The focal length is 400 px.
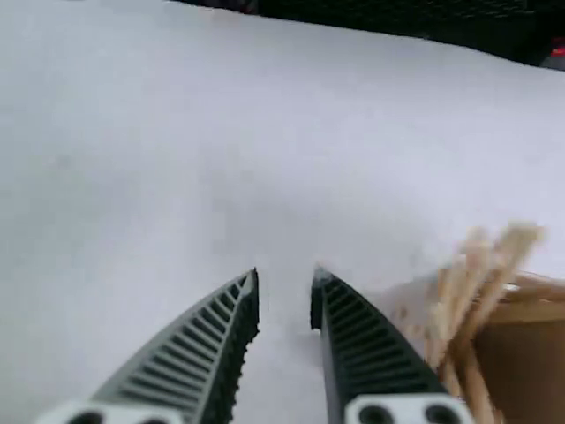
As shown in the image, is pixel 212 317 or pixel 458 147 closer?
pixel 212 317

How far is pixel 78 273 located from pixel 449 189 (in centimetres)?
26.8

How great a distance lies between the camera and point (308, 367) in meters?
0.265

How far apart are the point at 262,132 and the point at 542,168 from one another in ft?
0.667

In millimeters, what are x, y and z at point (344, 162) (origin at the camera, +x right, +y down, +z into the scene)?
(52, -32, 289)

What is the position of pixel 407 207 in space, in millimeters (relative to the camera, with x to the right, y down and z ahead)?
(95, 0, 285)

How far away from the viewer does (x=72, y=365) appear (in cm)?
26.6

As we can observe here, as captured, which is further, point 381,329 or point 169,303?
point 169,303

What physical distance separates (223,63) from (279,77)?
0.143 ft

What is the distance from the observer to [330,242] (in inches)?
11.21

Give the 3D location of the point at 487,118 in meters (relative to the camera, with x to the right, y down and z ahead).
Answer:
(0.158, -0.065, 0.296)

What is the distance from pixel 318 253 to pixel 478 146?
140 mm

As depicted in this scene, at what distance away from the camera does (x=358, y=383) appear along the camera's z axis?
8.6 centimetres

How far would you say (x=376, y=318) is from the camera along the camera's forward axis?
0.342 feet

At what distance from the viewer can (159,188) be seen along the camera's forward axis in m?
0.288

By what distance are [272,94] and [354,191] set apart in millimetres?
93

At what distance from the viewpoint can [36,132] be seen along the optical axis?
29.0cm

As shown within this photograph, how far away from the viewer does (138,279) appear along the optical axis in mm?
281

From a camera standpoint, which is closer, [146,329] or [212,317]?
[212,317]

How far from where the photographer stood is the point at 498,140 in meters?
0.294

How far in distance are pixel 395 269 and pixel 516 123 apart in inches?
5.53
